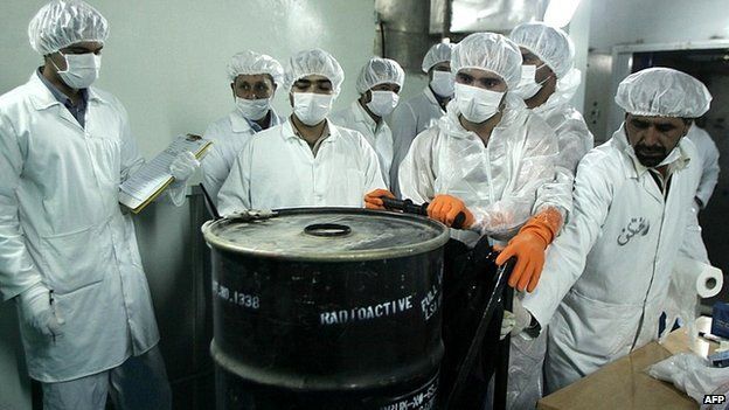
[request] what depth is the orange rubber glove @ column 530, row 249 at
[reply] It's 1.66 meters away.
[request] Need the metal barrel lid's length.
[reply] 0.52 meters.
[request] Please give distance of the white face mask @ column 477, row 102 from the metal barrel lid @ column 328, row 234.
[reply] Somewhere around 0.90 meters.
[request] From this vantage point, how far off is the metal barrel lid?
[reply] It's roughly 1.47 meters from the lens.
